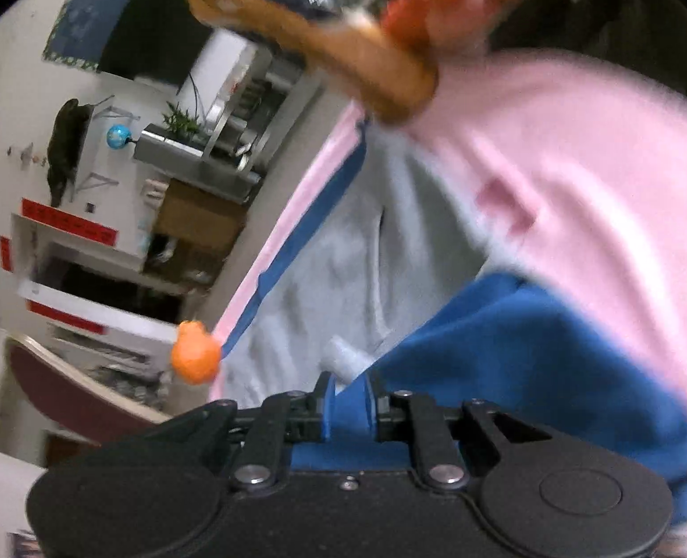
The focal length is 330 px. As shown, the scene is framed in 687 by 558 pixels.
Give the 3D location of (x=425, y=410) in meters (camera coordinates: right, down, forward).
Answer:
(0.022, 0.035, 0.082)

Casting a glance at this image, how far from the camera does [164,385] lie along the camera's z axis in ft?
11.820

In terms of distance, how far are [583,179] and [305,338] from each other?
0.280 metres

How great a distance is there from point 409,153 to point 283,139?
2.163m

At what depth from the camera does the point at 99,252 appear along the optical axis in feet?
8.492

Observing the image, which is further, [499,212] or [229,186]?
[229,186]

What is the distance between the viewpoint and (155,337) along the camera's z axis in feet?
10.991

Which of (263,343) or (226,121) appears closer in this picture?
(263,343)

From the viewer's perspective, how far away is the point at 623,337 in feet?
0.372

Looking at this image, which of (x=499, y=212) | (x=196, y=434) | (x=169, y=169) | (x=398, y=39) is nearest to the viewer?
(x=196, y=434)

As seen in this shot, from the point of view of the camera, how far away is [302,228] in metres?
0.419

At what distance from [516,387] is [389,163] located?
0.212 meters

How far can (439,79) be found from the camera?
287 millimetres

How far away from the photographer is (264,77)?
1816 mm

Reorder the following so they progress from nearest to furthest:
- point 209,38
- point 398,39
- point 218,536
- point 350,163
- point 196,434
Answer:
point 218,536
point 196,434
point 398,39
point 350,163
point 209,38

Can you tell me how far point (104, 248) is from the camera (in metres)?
2.507

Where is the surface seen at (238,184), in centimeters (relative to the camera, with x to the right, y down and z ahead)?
(-75.2, -68.6, 224.7)

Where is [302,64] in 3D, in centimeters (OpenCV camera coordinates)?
(-4.1, -21.1, 27.5)

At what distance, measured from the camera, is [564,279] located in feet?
0.487

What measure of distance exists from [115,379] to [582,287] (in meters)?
4.698

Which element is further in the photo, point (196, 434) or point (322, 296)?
point (322, 296)

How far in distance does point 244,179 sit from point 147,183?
0.737 metres

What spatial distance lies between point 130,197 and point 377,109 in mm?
2631
